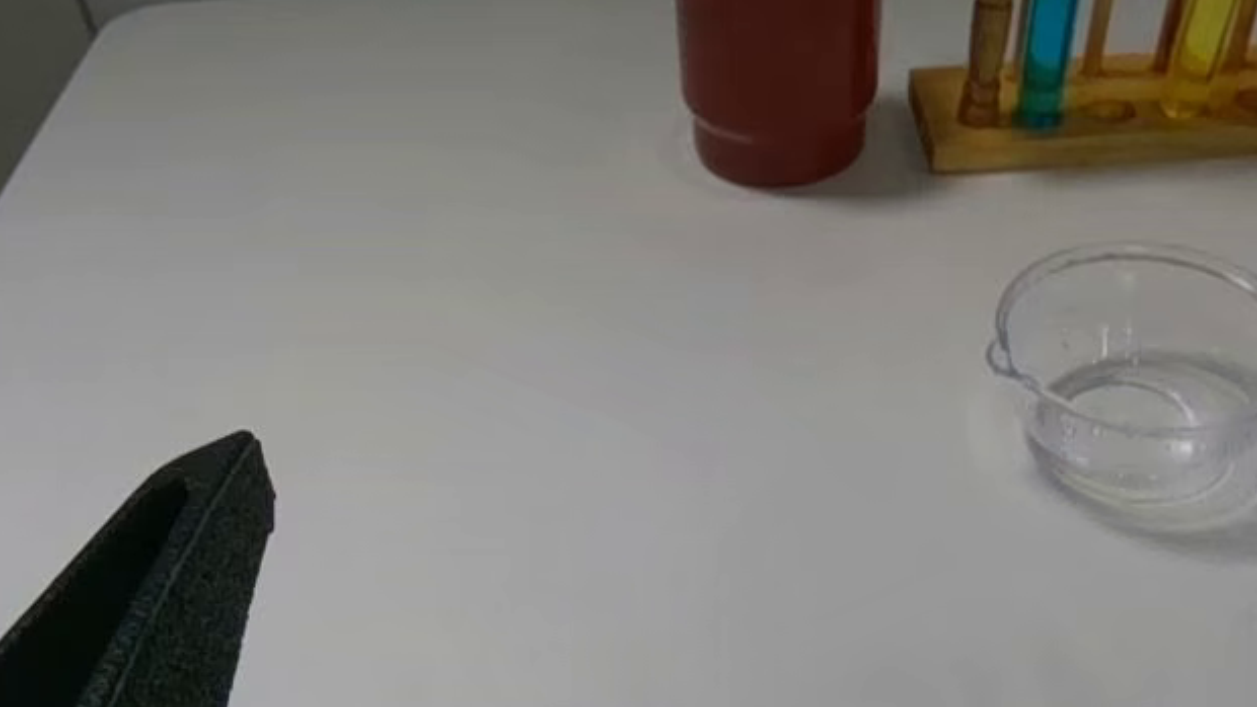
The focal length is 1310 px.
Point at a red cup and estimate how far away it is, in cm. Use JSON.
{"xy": [773, 23], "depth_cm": 46.5}
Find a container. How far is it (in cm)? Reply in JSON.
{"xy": [1150, 343], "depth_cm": 43.4}
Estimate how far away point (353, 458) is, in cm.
42.1
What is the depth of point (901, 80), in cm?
56.0
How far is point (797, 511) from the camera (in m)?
0.39
